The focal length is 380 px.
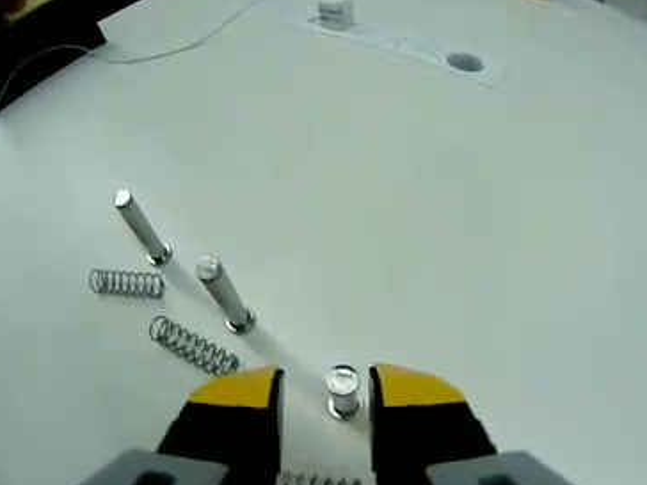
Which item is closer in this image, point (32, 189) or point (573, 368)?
point (573, 368)

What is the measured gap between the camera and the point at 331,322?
0.652ft

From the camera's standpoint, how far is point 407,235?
0.747 feet

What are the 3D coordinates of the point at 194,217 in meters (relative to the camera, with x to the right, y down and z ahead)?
(-0.089, -0.016, 0.247)

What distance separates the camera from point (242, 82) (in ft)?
1.132

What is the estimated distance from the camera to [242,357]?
190 millimetres

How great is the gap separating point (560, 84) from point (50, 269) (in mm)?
513

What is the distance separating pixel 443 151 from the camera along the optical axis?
26.9 cm

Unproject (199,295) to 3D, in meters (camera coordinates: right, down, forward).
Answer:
(-0.073, 0.033, 0.212)

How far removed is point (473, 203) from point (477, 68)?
0.197 metres

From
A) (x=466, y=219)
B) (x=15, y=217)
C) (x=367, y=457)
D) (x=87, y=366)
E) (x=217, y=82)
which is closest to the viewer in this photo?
(x=367, y=457)

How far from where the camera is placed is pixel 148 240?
0.209 meters

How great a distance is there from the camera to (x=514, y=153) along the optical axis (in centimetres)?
26.3

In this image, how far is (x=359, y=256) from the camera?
0.222m

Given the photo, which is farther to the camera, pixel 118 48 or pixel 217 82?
pixel 118 48

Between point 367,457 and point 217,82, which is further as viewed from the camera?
point 217,82

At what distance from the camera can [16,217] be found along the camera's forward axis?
0.259m

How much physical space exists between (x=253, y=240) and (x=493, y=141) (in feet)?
0.664

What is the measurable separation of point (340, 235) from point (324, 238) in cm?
1.0

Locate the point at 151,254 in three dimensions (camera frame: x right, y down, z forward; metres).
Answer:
(-0.108, 0.010, 0.220)

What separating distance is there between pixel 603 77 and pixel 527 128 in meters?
0.206

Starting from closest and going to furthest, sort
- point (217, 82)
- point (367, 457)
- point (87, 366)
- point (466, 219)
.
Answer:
point (367, 457) → point (87, 366) → point (466, 219) → point (217, 82)

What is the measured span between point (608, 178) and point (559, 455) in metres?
0.224
